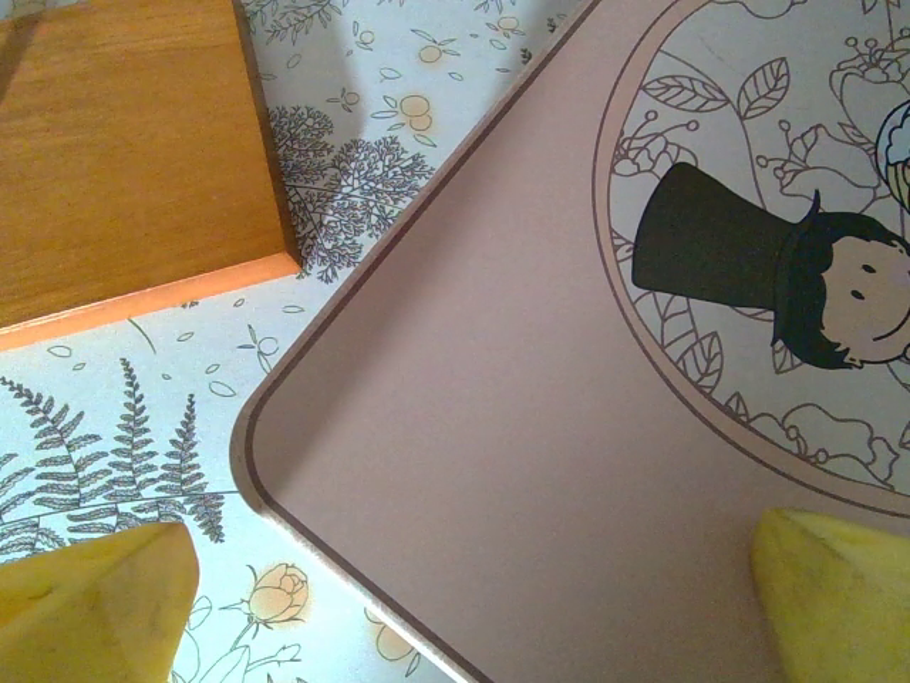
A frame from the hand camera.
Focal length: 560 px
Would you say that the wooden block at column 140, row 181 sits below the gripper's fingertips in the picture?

nope

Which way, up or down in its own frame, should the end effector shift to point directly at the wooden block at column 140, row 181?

up

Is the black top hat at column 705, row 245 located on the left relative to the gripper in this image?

nope

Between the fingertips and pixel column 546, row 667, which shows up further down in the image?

pixel column 546, row 667

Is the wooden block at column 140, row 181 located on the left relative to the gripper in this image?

yep

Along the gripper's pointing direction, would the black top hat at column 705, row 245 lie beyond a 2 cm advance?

yep

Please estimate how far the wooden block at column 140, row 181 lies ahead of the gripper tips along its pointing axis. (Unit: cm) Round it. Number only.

12

